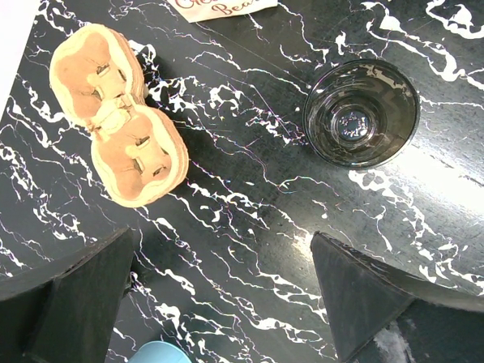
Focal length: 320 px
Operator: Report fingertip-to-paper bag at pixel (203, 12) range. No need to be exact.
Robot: 31cm
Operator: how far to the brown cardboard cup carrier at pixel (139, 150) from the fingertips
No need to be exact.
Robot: 29cm
